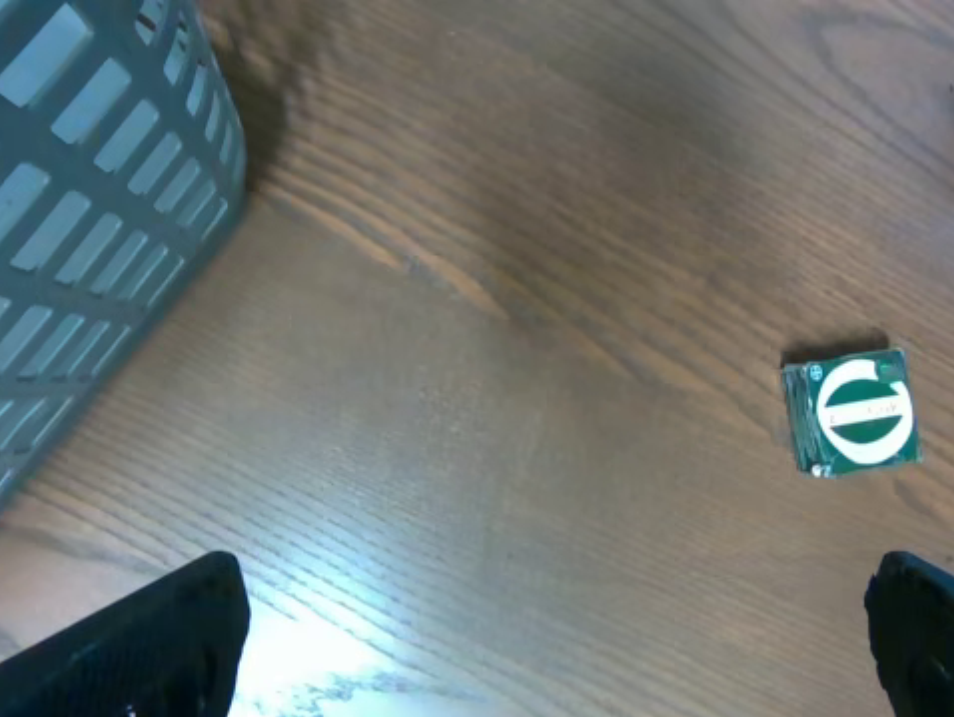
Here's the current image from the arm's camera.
Question: Give me the side offset to the grey slatted basket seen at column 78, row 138, measured from the fingertips.
Answer: 5.0 in left

Question: In the direction the gripper is pointing, how far off is the grey slatted basket?
Answer: 4.4 in

